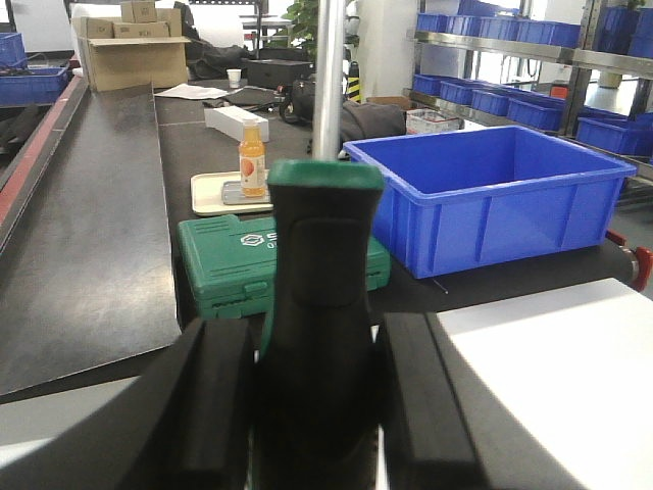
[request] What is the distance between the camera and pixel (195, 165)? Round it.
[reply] Approx. 1.50 meters.
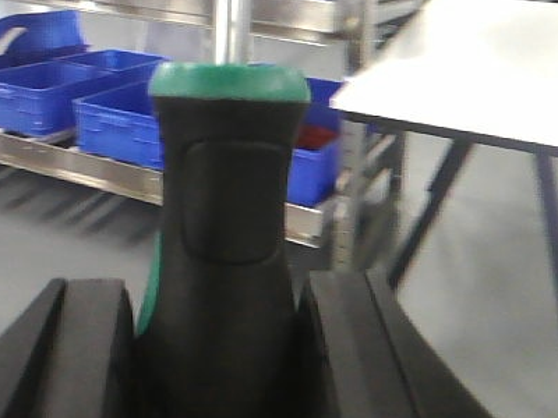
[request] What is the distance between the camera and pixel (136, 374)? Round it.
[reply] Approx. 0.09 meters.
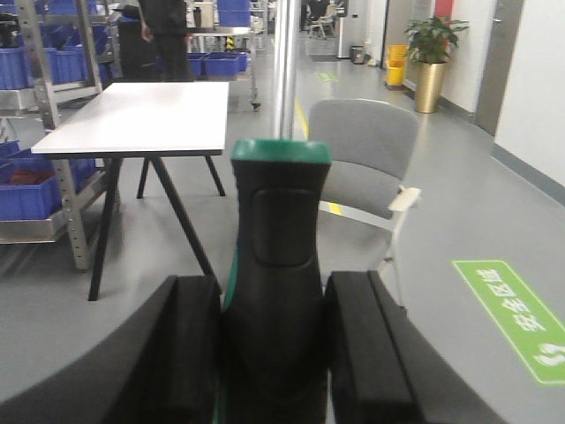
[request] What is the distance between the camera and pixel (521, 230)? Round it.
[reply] Approx. 2.43 meters.
